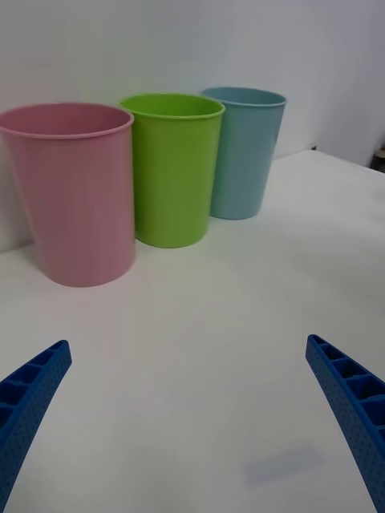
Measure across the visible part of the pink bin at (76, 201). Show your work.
Physical size ≈ 26.6 cm
Opposite edges: (66, 102), (68, 286)
Size in the image = √((68 - 66)² + (286 - 102)²) = 184 px
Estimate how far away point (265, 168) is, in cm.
60.4
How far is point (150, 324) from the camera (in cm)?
42.0
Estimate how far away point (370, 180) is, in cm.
85.1
